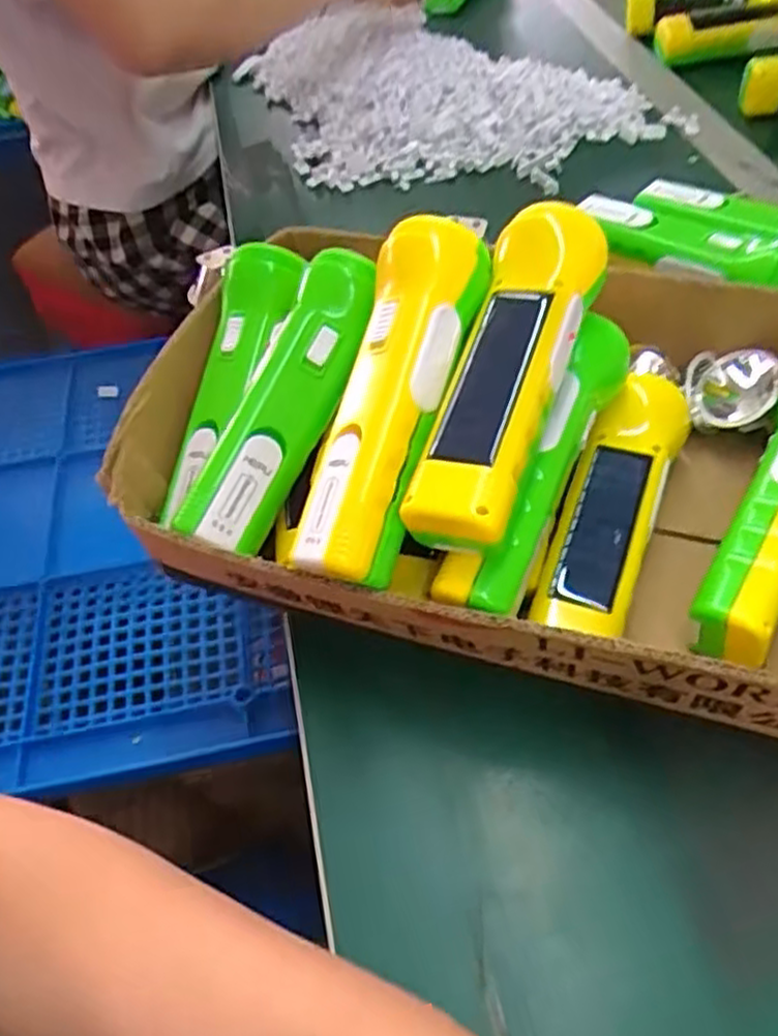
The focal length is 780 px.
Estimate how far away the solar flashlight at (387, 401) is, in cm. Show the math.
Endpoints: (448, 217), (338, 580)
True span ≈ 16.4 cm
Span in pixels = √((448 − 338)² + (580 − 217)²) = 379 px
Depth = focal length × true span ÷ span in pixels = 780 × 16.4 ÷ 379 = 33.8 cm
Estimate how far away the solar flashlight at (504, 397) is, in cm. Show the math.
Endpoints: (568, 203), (436, 548)
True span ≈ 15.9 cm
Span in pixels = √((568 − 436)² + (548 − 203)²) = 369 px
Depth = focal length × true span ÷ span in pixels = 780 × 15.9 ÷ 369 = 33.6 cm
